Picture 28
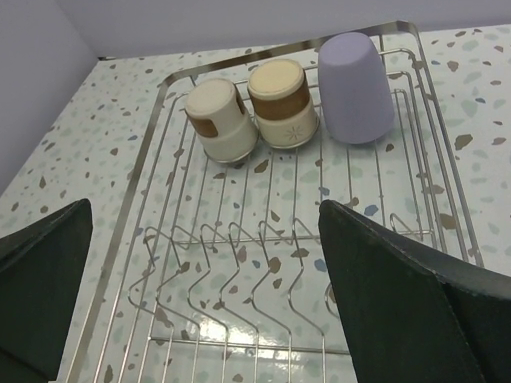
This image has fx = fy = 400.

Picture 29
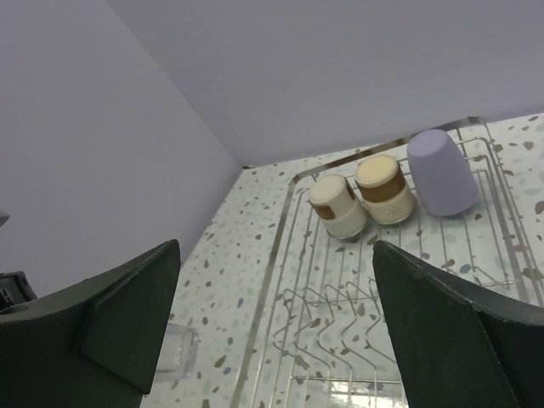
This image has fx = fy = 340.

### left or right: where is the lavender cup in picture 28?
right

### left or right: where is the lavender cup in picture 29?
right

